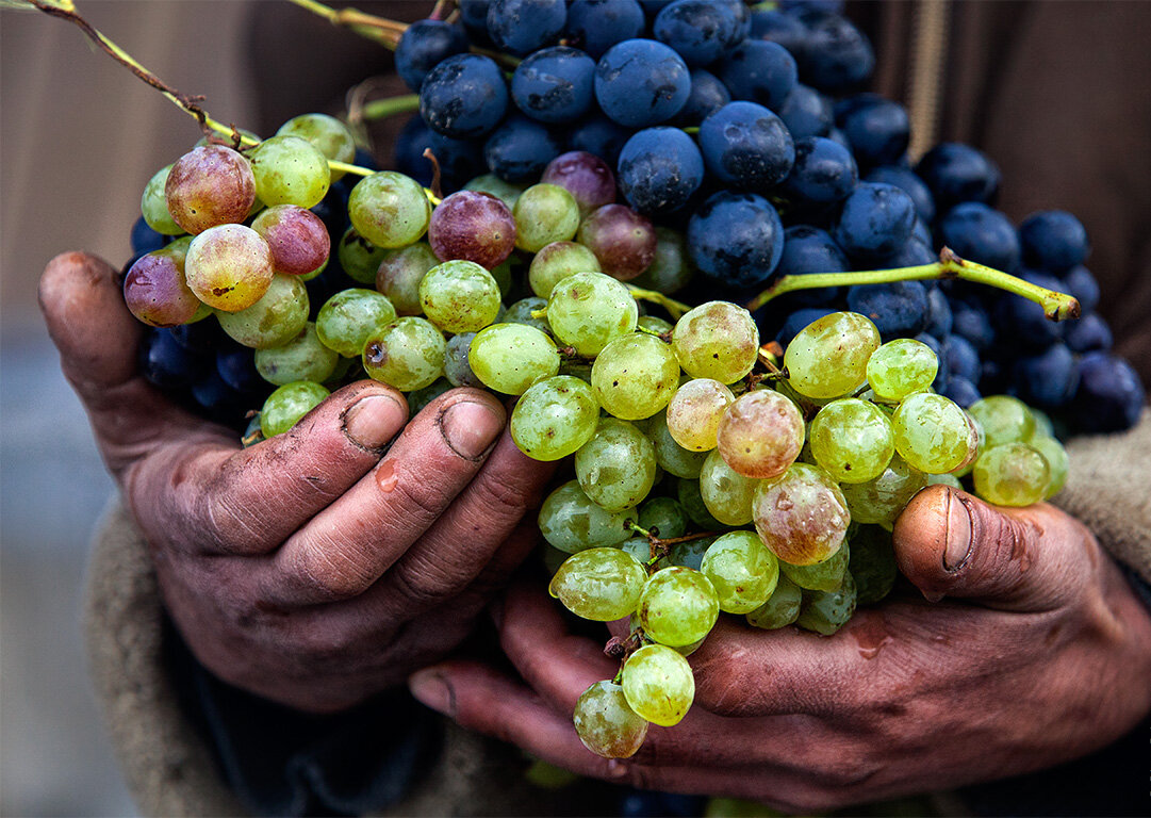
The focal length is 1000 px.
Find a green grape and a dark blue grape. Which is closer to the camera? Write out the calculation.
Green grape: at (598, 583), depth ~ 17.4 cm
Dark blue grape: at (746, 146), depth ~ 20.1 cm
Depths: 17.4 < 20.1
Answer: green grape
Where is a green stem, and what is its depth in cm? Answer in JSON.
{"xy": [927, 273], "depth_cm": 20.6}
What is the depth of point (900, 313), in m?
0.21
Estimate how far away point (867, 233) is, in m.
0.21
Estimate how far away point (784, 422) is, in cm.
16.3
